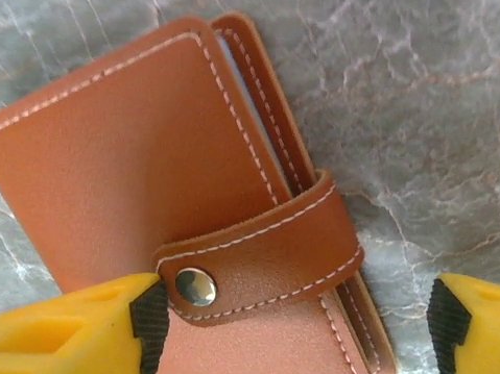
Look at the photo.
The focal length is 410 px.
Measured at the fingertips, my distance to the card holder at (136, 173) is 1.8 in.
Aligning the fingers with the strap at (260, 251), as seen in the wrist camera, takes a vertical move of 0.6 in up.
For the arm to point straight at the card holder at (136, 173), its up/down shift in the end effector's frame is 1.1 in up.
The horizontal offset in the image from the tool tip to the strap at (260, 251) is 0.3 in left.
